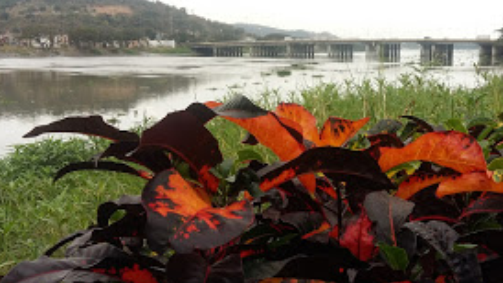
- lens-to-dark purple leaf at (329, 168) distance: 99.0 centimeters
